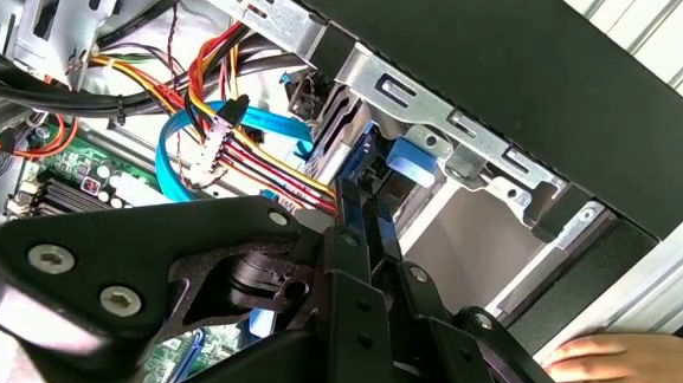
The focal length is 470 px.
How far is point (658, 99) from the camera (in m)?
0.132
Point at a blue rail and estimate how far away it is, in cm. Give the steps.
Position in the image: (411, 158)
Edge pixels: (391, 149), (436, 176)
Size in pixels = √((436 − 391)² + (176 − 149)²) = 52 px
Actual size ≈ 1.7 cm
Distance = focal length × actual size / size in pixels = 470 × 1.7 / 52 = 15.4 cm
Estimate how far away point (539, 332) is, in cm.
17.5
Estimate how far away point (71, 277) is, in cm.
6.9
